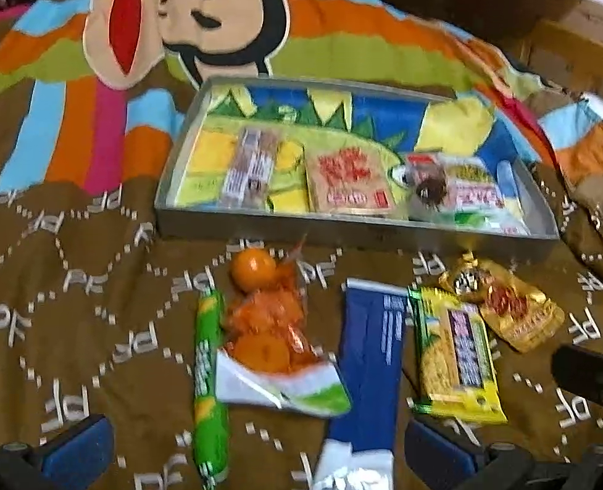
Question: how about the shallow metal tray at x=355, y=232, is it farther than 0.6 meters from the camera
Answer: No.

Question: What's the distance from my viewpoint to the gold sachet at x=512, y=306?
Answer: I'd estimate 0.319 meters.

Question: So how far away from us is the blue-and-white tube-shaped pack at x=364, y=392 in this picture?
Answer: The camera is 0.253 meters from the blue-and-white tube-shaped pack at x=364, y=392.

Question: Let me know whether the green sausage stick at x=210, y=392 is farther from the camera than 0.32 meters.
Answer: No.

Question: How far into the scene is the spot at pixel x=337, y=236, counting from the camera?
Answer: Approximately 0.373 meters.

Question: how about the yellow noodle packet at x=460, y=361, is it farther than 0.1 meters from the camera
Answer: Yes.

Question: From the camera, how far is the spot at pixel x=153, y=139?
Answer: About 0.420 meters.

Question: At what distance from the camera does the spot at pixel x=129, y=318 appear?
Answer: Close to 0.282 meters.

